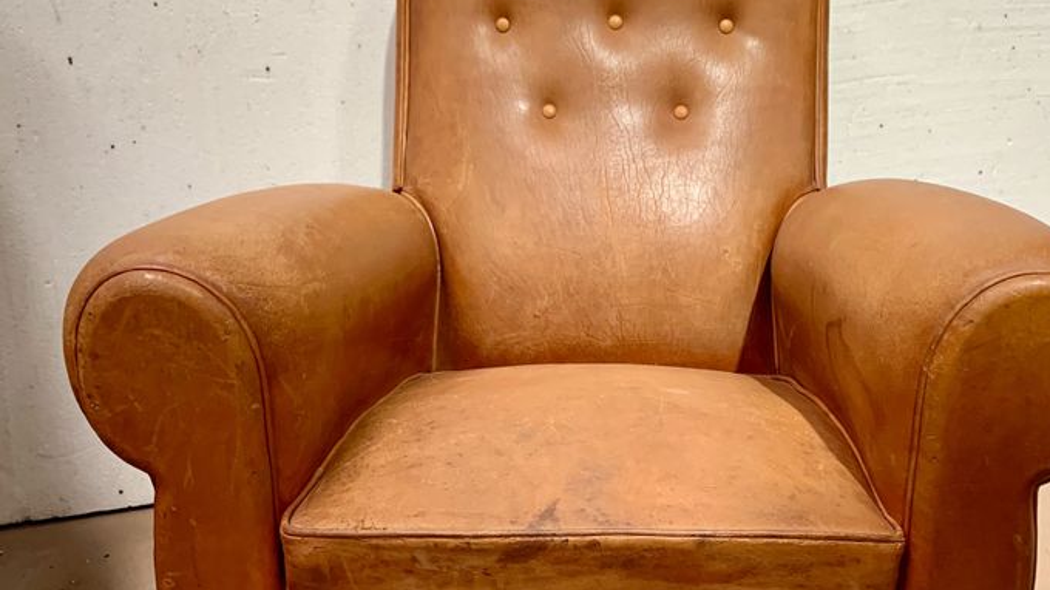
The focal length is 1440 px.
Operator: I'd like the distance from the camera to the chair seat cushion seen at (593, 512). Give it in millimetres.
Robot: 1189 mm.
